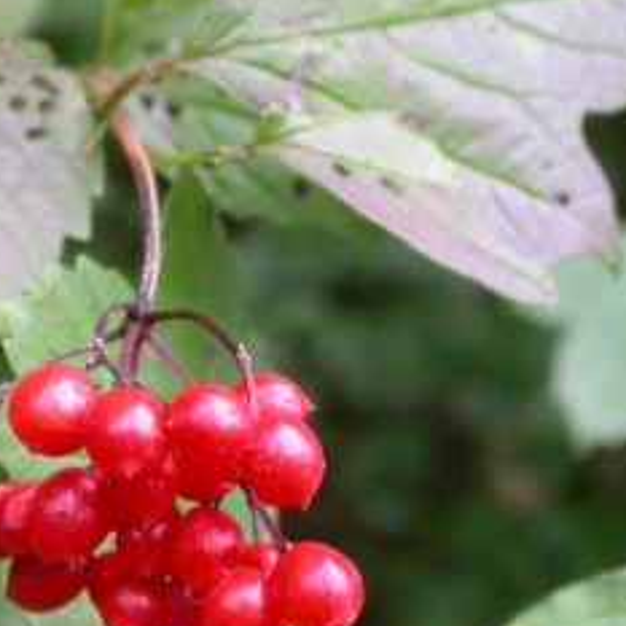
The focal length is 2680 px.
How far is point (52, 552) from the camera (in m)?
0.248
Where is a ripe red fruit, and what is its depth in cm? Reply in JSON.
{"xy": [318, 589], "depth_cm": 24.4}
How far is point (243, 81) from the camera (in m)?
0.289
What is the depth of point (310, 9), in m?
0.298
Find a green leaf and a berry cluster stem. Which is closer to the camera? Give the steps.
Green leaf: pixel (436, 49), depth ≈ 30.2 cm
Berry cluster stem: pixel (149, 240), depth ≈ 26.1 cm
Depths: 26.1 < 30.2
Answer: berry cluster stem
